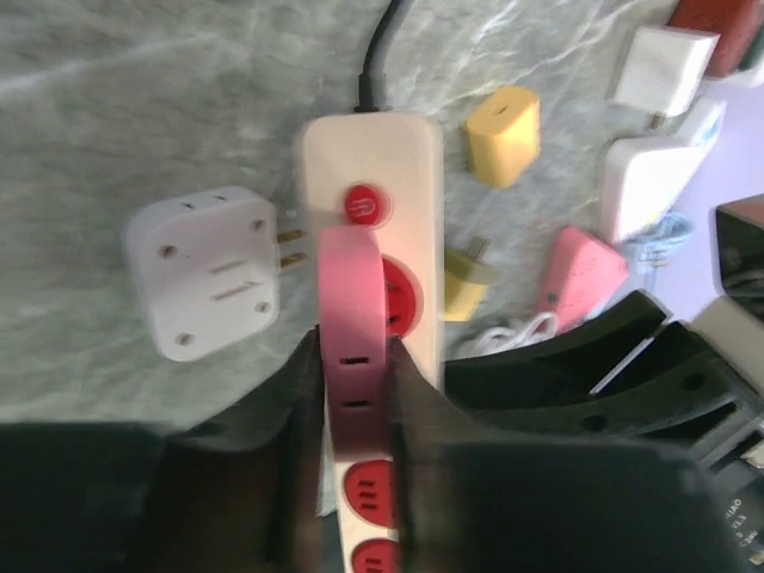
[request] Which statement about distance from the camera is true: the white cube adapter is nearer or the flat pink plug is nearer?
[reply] The flat pink plug is nearer.
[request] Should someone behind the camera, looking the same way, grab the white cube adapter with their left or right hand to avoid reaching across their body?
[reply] Left.
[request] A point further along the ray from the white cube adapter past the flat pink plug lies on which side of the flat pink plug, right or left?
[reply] Right.
